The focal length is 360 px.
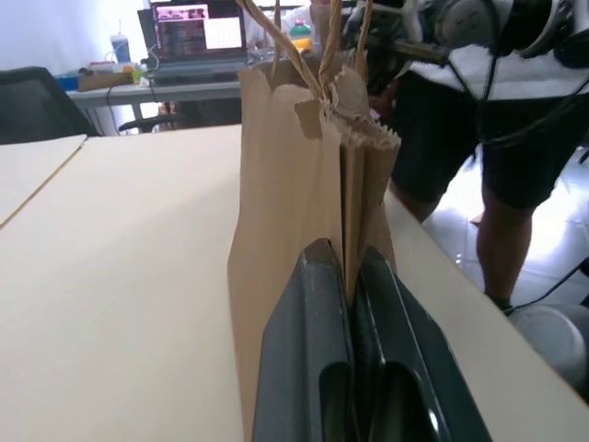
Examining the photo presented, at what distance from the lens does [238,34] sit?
44.19 inches

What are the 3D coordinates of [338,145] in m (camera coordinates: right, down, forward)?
(0.008, -0.015, 0.072)

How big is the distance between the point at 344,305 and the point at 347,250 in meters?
0.01

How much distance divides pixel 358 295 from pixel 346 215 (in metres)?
0.02

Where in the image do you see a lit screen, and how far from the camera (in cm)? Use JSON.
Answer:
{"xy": [194, 24], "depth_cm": 110.9}

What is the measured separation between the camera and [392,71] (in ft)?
1.05

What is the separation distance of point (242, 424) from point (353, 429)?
0.14 meters

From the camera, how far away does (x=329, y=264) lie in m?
0.07

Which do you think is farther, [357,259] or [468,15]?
[468,15]

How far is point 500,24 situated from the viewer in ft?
1.04

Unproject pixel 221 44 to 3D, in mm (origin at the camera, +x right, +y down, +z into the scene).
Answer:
(-243, -559, 1136)

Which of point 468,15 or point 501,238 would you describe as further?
point 501,238

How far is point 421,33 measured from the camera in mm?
319

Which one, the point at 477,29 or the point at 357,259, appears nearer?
the point at 357,259

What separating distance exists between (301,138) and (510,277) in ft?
3.27

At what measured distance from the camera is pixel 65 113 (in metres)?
1.14

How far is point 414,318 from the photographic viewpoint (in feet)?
0.22

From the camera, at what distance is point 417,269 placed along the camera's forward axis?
0.30 m

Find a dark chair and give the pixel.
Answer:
[37,102]
